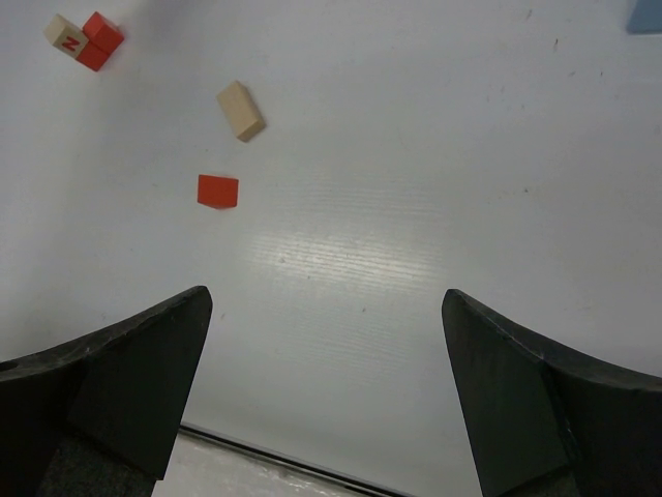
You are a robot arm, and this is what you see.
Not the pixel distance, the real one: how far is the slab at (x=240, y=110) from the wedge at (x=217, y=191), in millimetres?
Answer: 85
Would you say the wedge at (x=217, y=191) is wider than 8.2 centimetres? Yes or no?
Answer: no
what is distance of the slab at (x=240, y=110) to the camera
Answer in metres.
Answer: 0.407
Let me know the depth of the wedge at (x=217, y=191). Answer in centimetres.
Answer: 40.2
